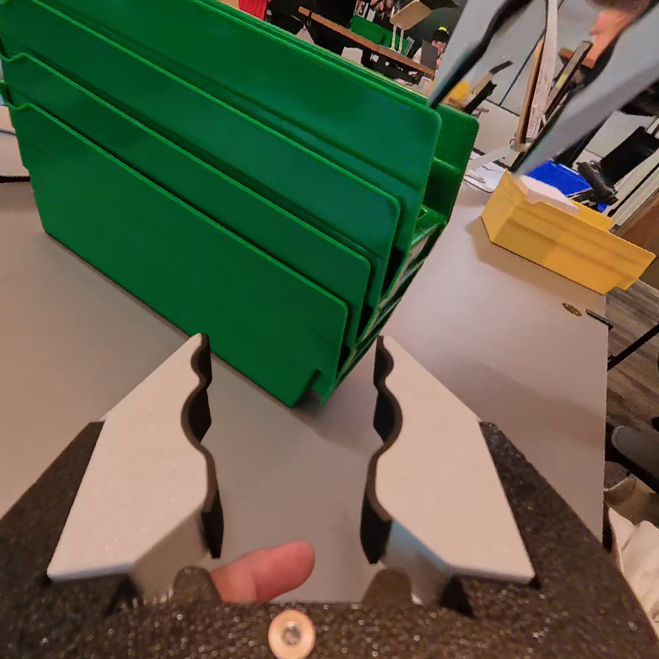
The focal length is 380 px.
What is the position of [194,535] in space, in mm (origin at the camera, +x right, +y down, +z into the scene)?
(-25, 38, 62)

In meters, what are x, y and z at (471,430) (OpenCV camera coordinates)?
(0.033, 0.025, 0.091)

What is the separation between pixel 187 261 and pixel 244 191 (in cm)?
6.9

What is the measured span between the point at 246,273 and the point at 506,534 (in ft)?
0.624

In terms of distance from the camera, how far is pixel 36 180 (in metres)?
0.276

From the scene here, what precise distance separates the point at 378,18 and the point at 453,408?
4.413m

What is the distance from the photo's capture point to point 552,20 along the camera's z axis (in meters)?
1.133

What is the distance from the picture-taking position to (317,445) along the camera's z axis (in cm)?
25.3

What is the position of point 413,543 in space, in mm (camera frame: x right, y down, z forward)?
(14, 38, 63)

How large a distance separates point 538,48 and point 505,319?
0.890 meters

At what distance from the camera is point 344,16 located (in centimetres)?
349.9

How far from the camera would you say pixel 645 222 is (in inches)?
137.15

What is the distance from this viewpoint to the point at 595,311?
2.412ft

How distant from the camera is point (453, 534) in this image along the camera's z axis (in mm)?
65

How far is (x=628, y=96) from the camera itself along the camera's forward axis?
0.170m

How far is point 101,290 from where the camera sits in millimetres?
285

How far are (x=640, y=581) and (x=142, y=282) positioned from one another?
452mm

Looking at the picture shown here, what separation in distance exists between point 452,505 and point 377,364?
0.206 ft
